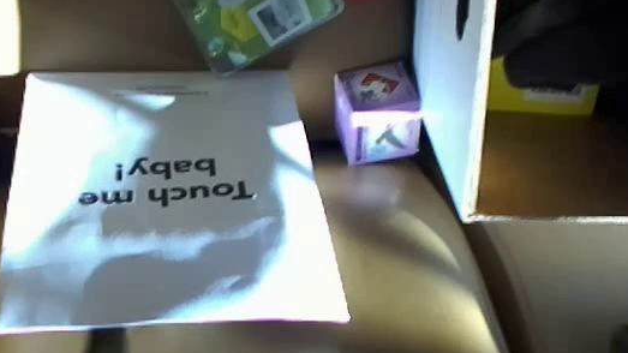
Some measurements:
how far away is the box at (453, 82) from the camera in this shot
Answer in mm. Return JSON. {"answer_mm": 658}
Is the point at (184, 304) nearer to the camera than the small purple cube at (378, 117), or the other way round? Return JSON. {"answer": "point at (184, 304)"}
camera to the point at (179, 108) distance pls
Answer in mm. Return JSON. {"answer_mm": 743}
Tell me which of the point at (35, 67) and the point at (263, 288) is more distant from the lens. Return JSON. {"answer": "point at (35, 67)"}
